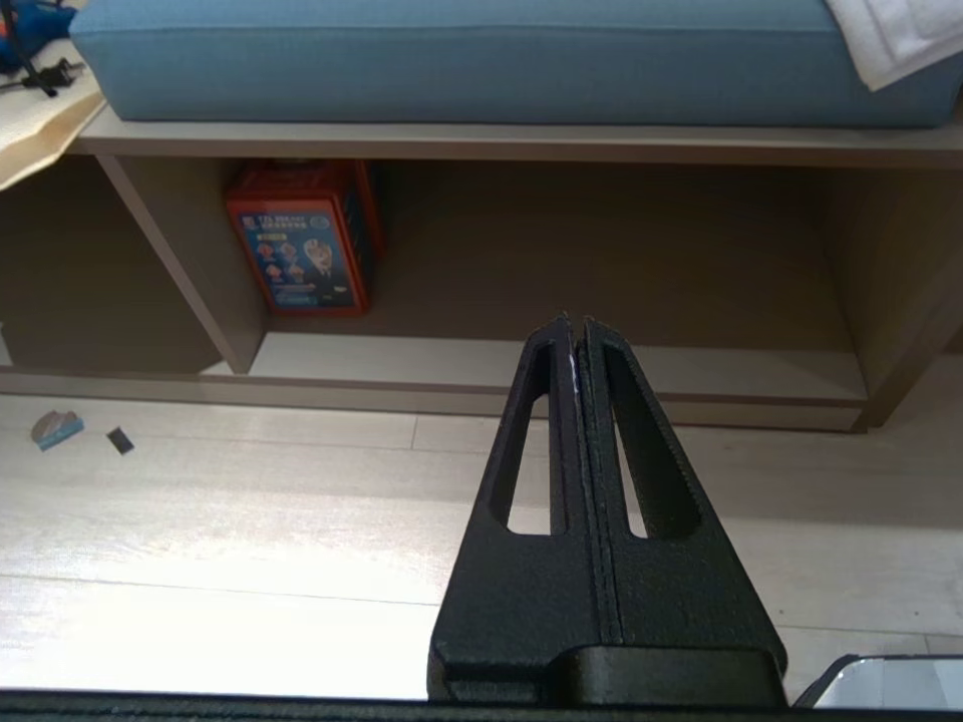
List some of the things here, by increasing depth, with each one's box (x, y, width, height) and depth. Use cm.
small black object: [21, 58, 63, 30], 59.8 cm
orange box: [226, 160, 151, 155], 77.9 cm
small blue brown object: [31, 410, 53, 41], 88.1 cm

